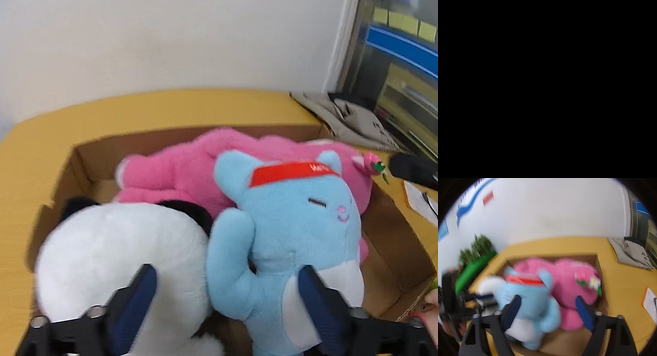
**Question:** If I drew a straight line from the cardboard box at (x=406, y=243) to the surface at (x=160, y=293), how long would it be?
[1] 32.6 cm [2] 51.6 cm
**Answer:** 1

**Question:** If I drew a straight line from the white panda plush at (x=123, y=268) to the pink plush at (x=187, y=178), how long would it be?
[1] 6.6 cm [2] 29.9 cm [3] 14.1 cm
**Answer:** 3

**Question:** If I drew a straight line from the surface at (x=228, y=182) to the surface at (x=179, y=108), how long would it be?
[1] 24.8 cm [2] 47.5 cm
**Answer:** 2

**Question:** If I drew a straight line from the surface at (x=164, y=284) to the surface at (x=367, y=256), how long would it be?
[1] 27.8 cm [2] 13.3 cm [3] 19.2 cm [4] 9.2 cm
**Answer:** 1

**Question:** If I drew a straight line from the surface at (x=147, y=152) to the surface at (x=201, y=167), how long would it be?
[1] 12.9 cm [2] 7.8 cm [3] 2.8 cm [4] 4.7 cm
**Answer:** 1

